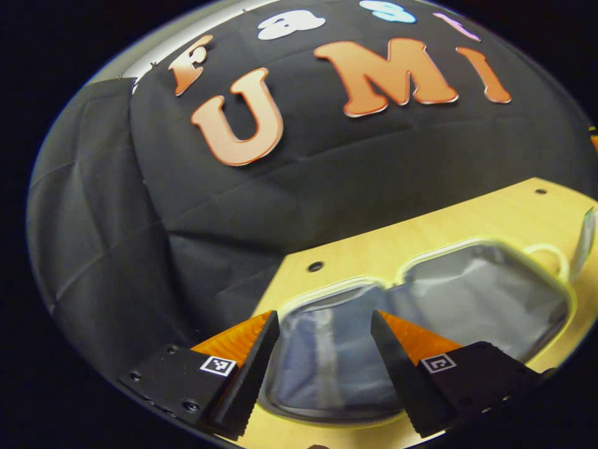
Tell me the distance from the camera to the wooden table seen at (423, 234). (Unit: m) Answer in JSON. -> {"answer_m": 0.487}
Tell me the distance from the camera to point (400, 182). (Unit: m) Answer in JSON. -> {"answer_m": 0.529}
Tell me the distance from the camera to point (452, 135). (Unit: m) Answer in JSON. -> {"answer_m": 0.407}
